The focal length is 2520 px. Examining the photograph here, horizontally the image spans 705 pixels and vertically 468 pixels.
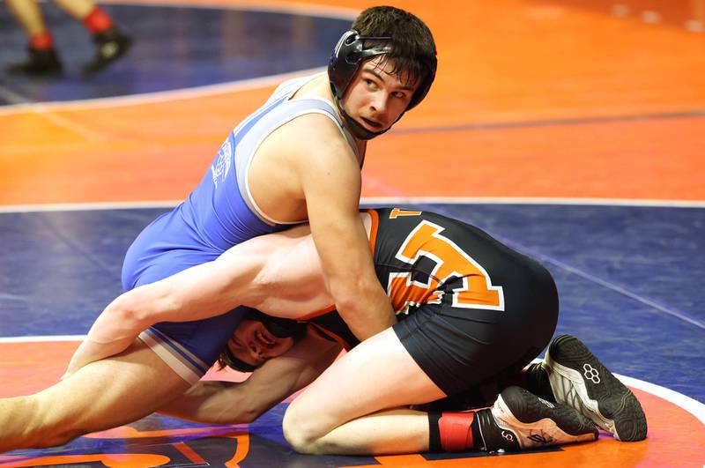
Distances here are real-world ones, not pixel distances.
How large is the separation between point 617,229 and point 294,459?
5.38 meters

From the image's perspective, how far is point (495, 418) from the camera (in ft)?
23.4

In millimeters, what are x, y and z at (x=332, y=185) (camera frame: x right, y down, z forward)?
(-54, -132, 6839)

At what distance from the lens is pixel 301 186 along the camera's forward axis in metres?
6.98

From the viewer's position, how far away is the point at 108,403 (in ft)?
23.5

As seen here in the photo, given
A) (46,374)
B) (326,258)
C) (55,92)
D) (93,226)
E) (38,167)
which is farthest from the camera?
(55,92)

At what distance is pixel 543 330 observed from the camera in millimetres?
7261

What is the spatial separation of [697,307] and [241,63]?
12464mm

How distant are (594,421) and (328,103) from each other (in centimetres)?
122

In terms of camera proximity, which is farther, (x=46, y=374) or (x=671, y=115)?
(x=671, y=115)

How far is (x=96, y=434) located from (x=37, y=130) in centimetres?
982

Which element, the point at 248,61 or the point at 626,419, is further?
the point at 248,61

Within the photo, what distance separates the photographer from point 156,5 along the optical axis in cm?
2979

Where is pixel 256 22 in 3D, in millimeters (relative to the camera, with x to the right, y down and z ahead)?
(-1050, -2301, 27389)

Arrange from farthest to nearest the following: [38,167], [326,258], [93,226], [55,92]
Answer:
[55,92] → [38,167] → [93,226] → [326,258]

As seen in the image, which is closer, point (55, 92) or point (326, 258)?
point (326, 258)

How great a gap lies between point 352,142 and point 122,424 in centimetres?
106

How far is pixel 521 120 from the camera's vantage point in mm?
17479

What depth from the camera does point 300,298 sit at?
7269 mm

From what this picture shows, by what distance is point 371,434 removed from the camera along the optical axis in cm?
712

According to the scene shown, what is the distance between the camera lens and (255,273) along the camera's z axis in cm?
708

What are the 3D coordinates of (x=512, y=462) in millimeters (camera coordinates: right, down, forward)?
(448, 639, 7050)

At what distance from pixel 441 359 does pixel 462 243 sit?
14.6 inches
